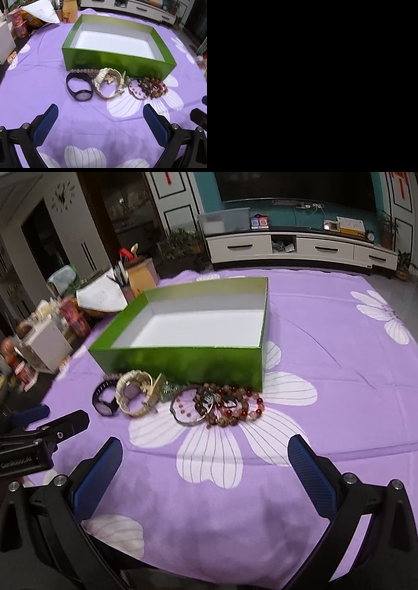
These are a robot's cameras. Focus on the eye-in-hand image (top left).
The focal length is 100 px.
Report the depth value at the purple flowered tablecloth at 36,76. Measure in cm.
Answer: That's 22.0 centimeters.
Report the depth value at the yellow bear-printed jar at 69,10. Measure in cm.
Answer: That's 33.0 centimeters.
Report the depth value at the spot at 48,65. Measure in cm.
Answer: That's 24.4 centimeters.
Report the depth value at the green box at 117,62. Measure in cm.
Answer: That's 21.2 centimeters.
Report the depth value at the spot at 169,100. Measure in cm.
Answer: That's 23.8 centimeters.
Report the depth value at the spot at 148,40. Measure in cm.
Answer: That's 35.8 centimeters.
